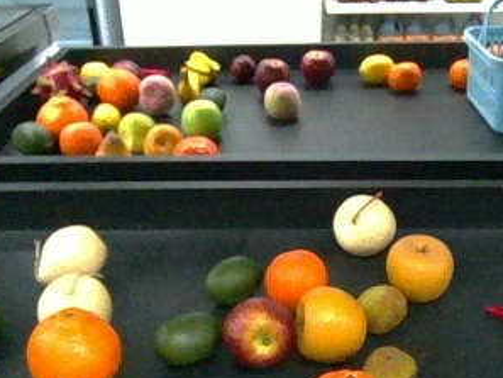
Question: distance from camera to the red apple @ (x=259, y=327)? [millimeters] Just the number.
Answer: 753

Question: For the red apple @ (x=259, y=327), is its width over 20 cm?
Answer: no

